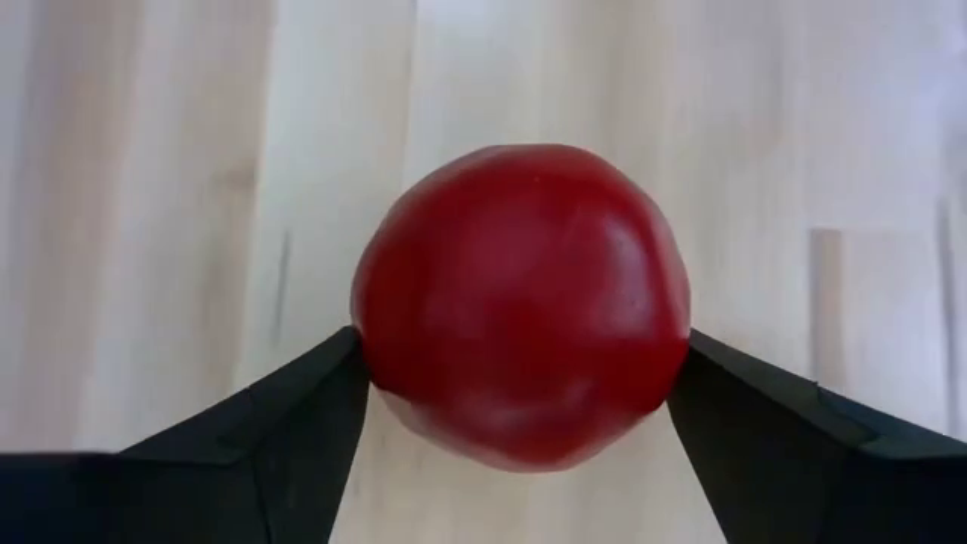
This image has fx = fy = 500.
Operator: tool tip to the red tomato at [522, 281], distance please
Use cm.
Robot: 3.3
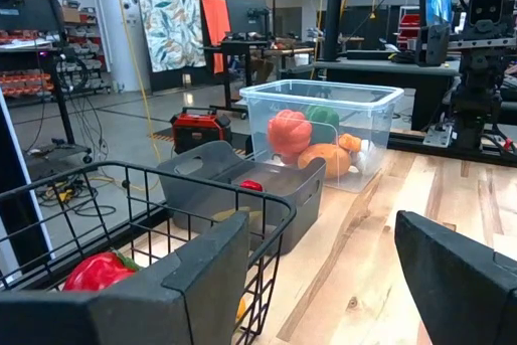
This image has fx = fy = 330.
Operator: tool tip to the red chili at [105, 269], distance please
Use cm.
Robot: 22.7
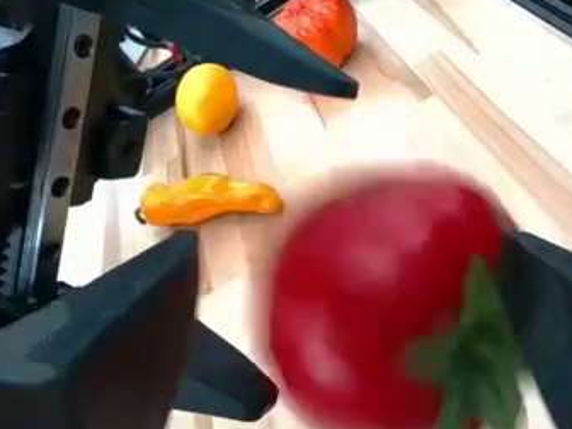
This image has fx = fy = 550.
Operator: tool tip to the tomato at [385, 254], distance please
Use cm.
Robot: 1.0
